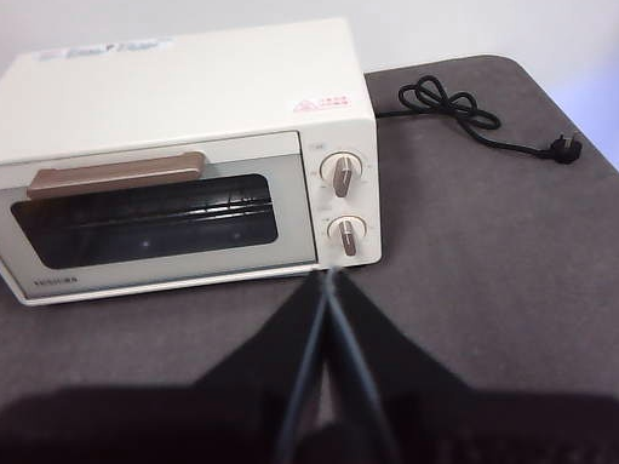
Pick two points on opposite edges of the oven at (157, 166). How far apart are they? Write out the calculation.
Actual size ~ 26.3 cm
Edges: (143, 39), (171, 286)
Size in the image = sqrt((171 - 143)**2 + (286 - 39)**2) = 249 px
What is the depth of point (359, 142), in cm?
45.7
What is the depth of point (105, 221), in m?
0.490
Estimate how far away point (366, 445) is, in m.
0.085
